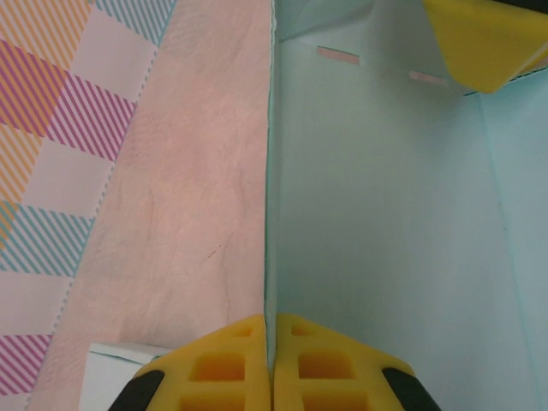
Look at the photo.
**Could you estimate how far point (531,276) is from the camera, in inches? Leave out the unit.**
5.0

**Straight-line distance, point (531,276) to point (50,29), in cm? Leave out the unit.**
50.4

